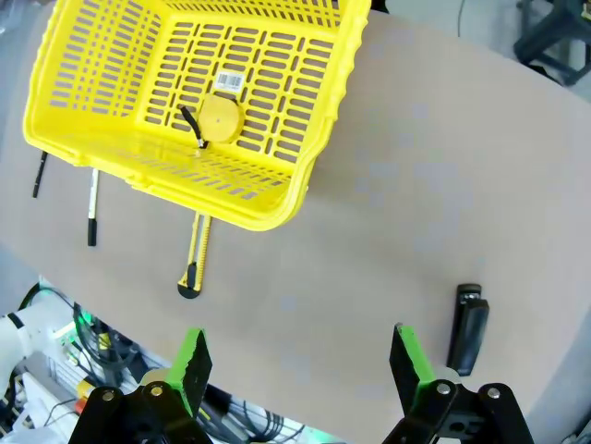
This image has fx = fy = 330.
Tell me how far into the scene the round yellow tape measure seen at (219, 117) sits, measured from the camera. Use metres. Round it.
Around 0.40 m.
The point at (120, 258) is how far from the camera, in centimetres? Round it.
Around 50 cm.
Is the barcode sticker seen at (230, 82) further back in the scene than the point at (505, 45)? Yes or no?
No.
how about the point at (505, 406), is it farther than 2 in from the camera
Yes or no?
Yes.
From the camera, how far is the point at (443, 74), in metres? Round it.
Around 0.35 m.
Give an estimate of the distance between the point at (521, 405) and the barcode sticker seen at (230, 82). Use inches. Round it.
Around 25 in.
